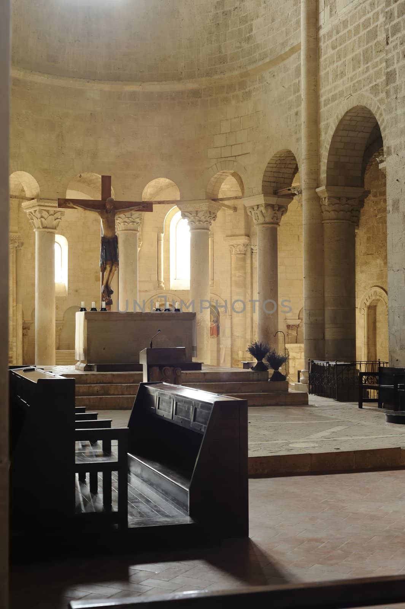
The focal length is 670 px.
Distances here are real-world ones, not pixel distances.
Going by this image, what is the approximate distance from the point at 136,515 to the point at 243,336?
19.6m

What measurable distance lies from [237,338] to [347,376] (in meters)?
10.0

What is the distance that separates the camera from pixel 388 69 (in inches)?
467

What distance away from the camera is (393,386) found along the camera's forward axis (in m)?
11.2

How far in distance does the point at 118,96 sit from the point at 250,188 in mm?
4870

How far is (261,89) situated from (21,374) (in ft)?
48.1

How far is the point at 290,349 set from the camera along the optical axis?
2362cm

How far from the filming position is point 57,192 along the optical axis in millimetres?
18938

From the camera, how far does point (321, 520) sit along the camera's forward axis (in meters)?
5.12

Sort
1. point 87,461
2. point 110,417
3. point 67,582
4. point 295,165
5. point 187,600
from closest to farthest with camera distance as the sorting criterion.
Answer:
point 187,600, point 67,582, point 87,461, point 110,417, point 295,165

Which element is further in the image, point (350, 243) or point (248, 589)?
point (350, 243)

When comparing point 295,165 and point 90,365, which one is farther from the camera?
point 295,165

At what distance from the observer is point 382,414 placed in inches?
441

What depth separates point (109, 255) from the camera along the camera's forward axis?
48.4ft

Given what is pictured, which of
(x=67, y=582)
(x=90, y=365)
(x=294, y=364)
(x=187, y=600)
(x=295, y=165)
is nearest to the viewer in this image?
(x=187, y=600)

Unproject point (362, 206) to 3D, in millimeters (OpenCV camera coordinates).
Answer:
(3782, -2304, 15750)

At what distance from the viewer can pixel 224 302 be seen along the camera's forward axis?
24500mm

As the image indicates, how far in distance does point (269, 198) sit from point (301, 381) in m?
5.16

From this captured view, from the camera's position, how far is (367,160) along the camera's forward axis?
55.7ft

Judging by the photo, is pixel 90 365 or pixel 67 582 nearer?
pixel 67 582

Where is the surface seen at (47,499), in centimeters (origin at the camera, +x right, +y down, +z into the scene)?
(-100, 125, 428)

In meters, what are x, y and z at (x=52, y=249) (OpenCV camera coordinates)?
(-4.21, -1.55, 18.72)

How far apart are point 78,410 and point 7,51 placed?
429 cm
